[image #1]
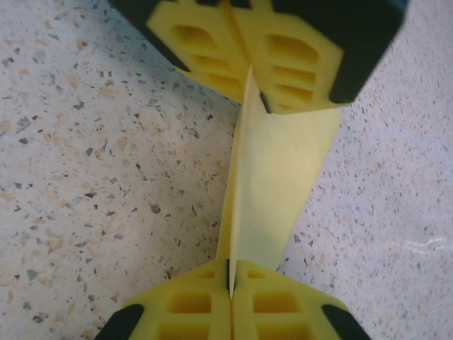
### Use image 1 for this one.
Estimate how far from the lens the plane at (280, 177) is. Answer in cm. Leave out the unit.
13.2

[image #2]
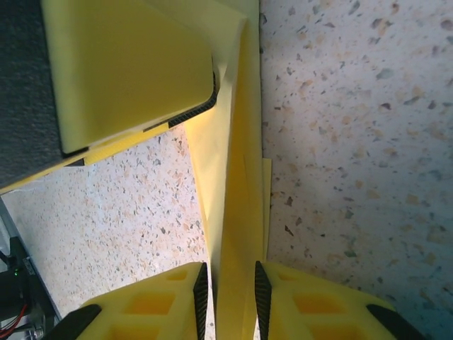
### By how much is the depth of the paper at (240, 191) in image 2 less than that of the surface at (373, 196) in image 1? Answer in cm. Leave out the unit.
7.8

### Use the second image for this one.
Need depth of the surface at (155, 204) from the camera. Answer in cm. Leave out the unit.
15.2

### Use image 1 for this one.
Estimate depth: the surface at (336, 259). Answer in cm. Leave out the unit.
14.6

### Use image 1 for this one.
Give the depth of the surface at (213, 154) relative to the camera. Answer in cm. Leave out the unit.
12.3

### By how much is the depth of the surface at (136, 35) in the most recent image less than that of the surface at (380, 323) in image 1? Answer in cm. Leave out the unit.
9.6

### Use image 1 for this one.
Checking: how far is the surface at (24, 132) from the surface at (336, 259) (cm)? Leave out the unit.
14.8

